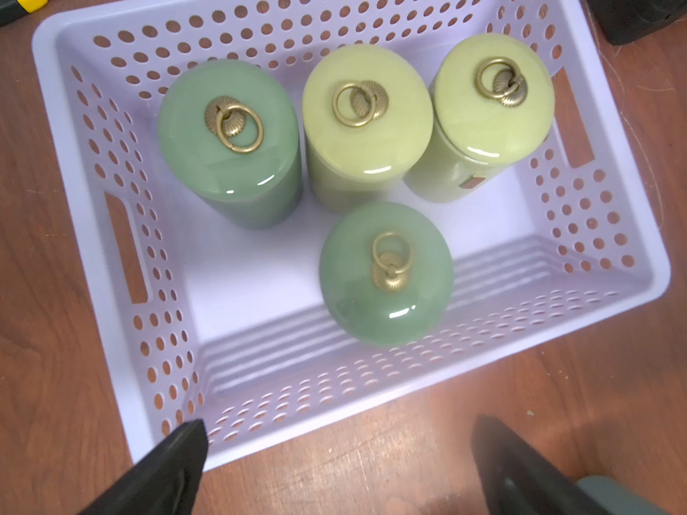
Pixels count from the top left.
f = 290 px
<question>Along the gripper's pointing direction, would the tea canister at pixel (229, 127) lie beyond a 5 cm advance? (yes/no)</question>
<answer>yes</answer>
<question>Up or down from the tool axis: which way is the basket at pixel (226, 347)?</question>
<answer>In the tool frame, the vertical direction toward the basket at pixel (226, 347) is down.</answer>
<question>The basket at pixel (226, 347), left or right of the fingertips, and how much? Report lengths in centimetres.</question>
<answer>The sideways correction needed to align the end effector with the basket at pixel (226, 347) is 9.5 cm to the left.</answer>
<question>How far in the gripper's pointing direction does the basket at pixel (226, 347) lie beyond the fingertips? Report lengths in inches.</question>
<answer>Only counting the approach direction, the basket at pixel (226, 347) is forward of the fingertip plane by 4.8 in.</answer>
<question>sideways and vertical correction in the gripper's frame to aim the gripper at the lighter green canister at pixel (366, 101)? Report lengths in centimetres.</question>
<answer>The in-plane displacement from the gripper axis to the lighter green canister at pixel (366, 101) amounts to 1.4 cm to the right and 9.2 cm up.</answer>
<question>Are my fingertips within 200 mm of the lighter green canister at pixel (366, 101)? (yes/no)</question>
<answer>yes</answer>
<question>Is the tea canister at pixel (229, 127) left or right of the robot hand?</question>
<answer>To reach the tea canister at pixel (229, 127), the hand has to go left.</answer>
